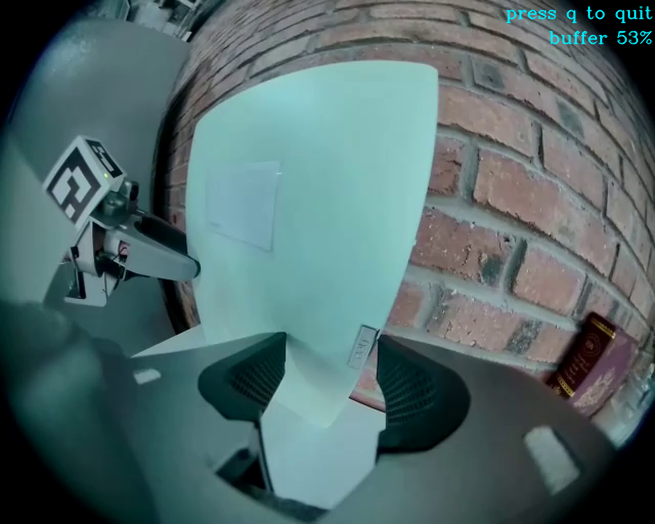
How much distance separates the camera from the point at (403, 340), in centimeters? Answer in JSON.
{"result_cm": 7.3}
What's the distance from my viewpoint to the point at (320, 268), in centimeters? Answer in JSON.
{"result_cm": 8.4}
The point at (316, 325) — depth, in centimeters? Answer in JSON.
{"result_cm": 8.9}
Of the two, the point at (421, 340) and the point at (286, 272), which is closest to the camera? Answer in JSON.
{"result": "point at (286, 272)"}
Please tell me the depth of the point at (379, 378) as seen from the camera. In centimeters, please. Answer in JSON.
{"result_cm": 8.0}
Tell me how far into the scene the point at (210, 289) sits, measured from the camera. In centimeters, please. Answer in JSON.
{"result_cm": 12.6}
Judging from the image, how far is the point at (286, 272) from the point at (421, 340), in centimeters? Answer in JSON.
{"result_cm": 13.8}
